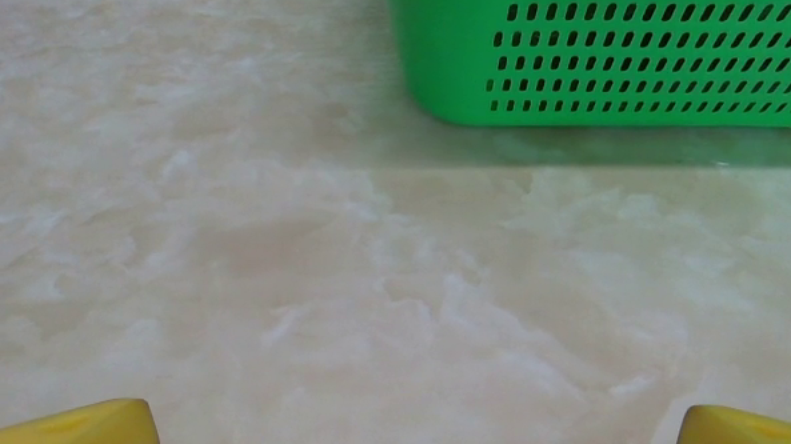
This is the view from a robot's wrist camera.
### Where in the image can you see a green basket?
(635, 47)

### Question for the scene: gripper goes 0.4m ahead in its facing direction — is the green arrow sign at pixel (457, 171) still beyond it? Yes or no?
No green arrow sign visible

